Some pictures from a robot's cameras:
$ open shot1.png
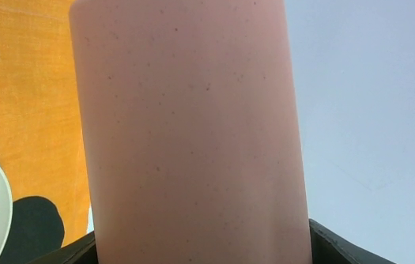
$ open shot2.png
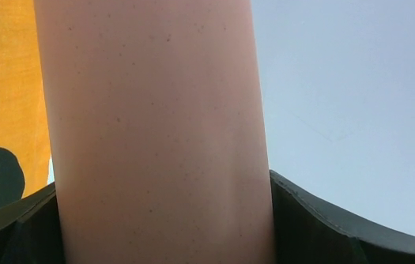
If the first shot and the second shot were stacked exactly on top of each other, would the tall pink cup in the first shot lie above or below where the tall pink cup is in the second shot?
below
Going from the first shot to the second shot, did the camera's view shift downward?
yes
